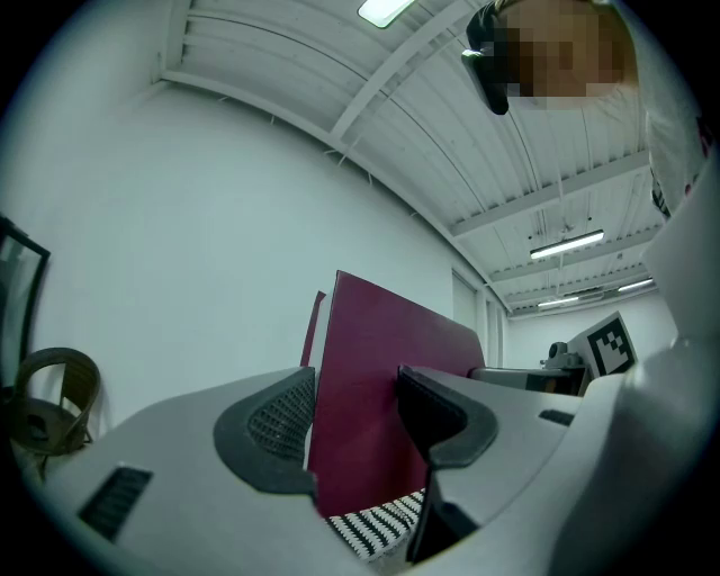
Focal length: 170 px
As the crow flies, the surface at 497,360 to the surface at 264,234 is 5.5 meters.
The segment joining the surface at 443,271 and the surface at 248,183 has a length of 2.3 meters.
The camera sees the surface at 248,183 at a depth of 0.9 meters.
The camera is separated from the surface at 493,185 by 1.4 meters.
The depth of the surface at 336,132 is 1.1 meters.
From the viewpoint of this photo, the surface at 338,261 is 1.2 meters away.
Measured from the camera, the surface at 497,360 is 3.5 meters away.
